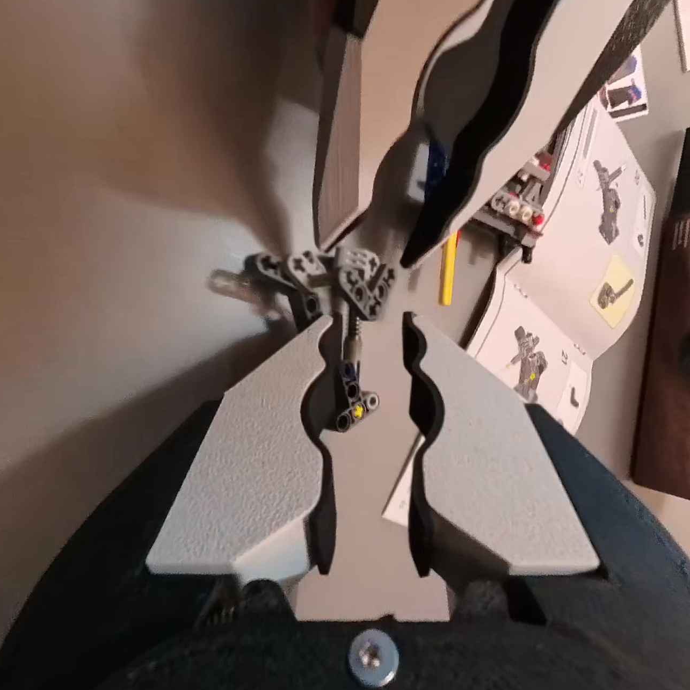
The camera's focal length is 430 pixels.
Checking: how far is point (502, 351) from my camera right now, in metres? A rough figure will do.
Looks like 0.22 m.
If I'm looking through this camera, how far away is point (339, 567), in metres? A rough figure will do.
I'd estimate 0.18 m.
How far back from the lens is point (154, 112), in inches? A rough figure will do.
6 in.
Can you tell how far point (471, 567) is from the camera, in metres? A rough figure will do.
Its depth is about 0.07 m.
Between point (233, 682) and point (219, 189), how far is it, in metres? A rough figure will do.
I'd say 0.14 m.
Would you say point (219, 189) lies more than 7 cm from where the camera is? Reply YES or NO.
YES.
